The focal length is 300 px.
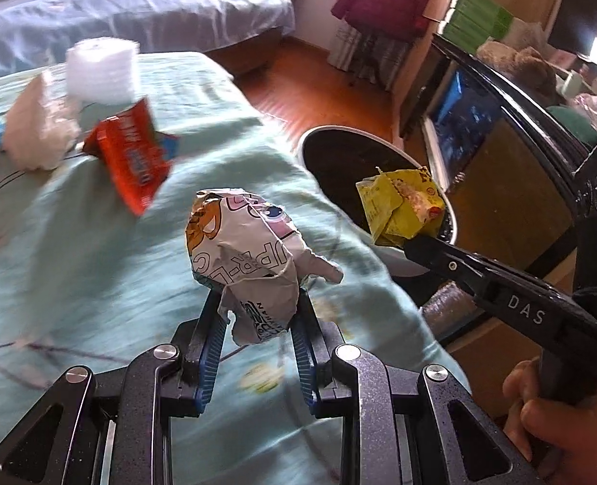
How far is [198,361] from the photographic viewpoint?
0.07m

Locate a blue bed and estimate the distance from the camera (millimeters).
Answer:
[101, 16], 369 millimeters

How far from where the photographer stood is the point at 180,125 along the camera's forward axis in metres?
0.22

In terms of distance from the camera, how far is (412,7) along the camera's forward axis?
138.6cm

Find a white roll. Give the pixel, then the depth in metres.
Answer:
[103,66], 0.184 metres

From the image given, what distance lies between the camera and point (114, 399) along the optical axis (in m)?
0.06

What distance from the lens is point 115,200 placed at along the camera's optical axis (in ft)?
0.52

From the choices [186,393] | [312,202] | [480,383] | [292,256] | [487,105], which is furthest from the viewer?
[487,105]

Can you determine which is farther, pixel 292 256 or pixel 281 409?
pixel 281 409

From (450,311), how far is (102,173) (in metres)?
0.62

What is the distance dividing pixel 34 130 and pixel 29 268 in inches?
3.68

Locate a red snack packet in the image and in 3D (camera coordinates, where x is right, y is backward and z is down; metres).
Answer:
(132,151), at (-0.095, -0.147, -0.052)

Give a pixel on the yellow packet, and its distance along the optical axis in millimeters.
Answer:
(402, 206), 153 millimeters

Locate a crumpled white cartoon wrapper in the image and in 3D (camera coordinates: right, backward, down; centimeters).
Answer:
(243, 252), at (-1.7, -9.3, 0.3)

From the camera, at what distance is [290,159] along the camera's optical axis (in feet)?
0.77

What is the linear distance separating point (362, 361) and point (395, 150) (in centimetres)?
35.4

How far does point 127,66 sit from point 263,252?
236 millimetres

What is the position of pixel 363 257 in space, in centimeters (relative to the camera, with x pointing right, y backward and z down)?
(4.3, -19.6, 1.0)

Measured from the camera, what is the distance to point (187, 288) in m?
0.14

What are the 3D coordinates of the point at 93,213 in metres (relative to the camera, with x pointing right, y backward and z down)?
(-0.122, -0.148, -0.016)

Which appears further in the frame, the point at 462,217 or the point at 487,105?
the point at 487,105

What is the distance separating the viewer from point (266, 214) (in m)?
0.10

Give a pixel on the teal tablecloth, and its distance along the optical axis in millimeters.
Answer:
(76,291), 118 millimeters
